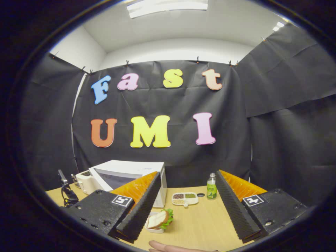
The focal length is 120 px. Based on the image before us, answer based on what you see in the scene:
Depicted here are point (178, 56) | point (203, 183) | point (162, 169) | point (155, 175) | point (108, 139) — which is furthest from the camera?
point (178, 56)

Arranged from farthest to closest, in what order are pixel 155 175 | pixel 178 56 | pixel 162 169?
pixel 178 56 → pixel 162 169 → pixel 155 175

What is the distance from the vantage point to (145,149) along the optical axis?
2.983ft

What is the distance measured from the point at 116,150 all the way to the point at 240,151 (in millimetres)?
1118

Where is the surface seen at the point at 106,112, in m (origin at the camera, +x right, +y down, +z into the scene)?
(-0.614, -0.150, 0.978)

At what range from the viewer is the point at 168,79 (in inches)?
39.35

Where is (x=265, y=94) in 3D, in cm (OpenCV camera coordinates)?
(75.0, -29.9, 58.7)

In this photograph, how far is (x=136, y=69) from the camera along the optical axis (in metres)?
1.033

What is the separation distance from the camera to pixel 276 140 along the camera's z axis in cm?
49.7

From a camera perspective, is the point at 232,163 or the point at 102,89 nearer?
the point at 232,163

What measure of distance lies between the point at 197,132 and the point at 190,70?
28.84 inches

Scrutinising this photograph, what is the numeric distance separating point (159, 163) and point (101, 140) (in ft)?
2.097

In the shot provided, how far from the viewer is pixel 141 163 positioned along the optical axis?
70.5cm

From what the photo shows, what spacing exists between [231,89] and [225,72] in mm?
255

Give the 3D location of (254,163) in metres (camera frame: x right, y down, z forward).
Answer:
(0.762, 0.390, 0.724)

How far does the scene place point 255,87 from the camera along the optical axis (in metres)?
0.694

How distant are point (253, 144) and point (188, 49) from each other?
5.353ft

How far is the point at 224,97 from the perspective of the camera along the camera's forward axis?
0.904m

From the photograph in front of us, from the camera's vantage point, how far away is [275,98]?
1.601 feet

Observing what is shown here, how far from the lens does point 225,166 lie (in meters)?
0.839

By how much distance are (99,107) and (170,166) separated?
951mm

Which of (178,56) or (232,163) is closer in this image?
(232,163)

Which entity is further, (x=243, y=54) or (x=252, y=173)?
(x=243, y=54)
